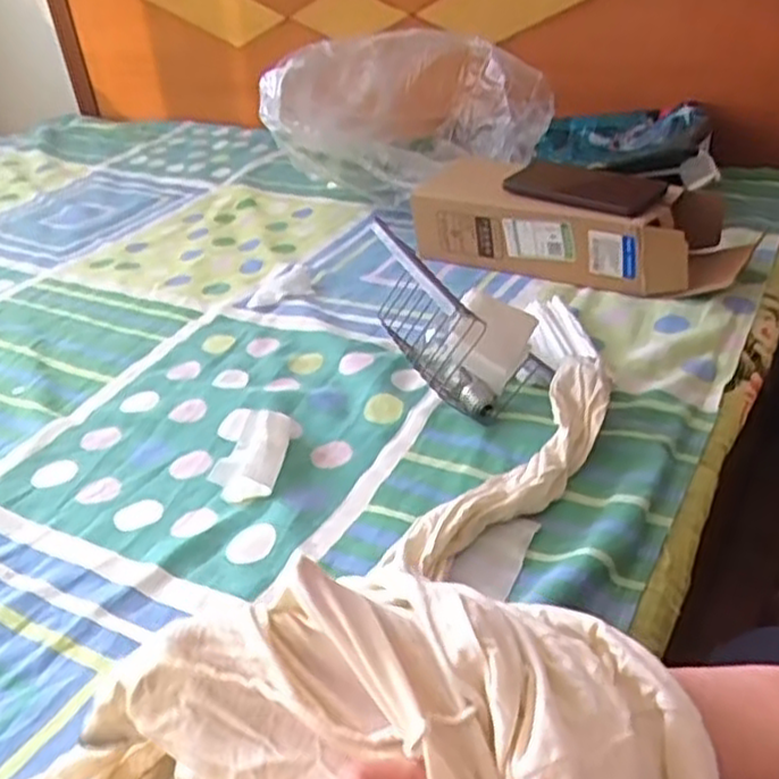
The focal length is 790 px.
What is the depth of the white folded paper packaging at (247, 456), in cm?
63.1
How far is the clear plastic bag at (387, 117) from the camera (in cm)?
100.0
